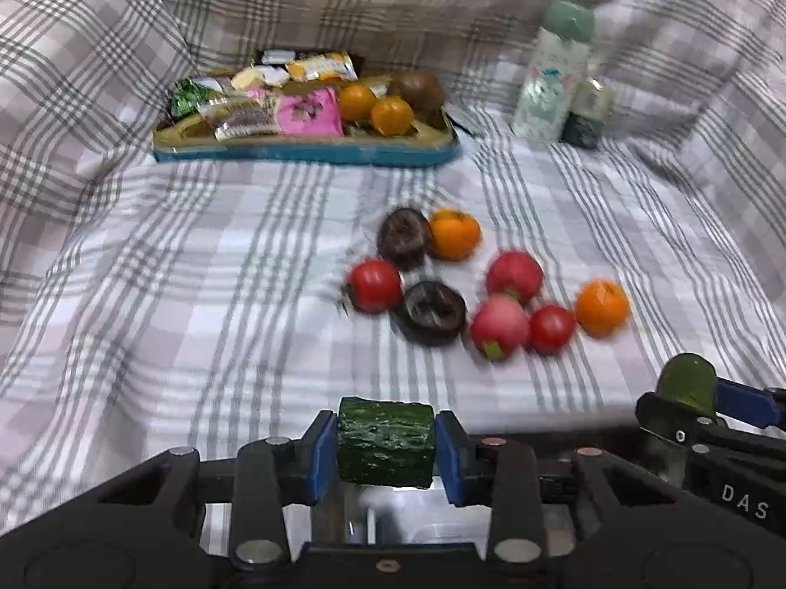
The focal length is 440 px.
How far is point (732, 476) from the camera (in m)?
0.100
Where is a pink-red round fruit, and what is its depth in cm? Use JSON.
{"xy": [502, 324], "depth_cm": 25.0}
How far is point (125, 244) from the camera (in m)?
0.273
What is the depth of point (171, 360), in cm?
23.6
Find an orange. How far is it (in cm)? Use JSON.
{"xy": [603, 308], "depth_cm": 27.4}
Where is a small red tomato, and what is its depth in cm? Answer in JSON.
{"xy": [374, 284], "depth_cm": 26.4}
